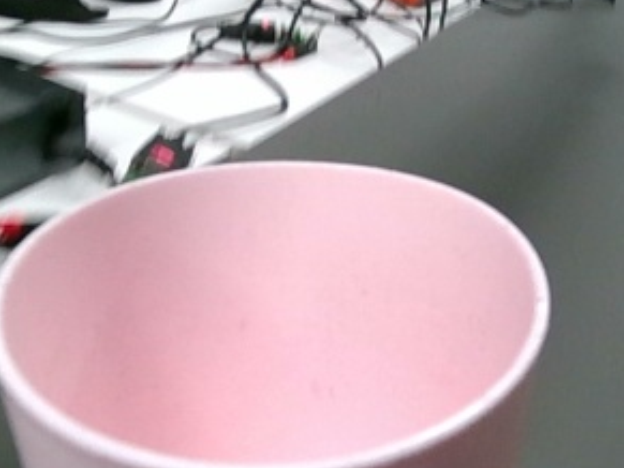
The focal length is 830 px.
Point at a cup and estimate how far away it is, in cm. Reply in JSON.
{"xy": [277, 406], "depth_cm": 15.5}
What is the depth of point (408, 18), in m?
1.000
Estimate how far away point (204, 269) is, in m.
0.140
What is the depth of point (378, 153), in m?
0.659
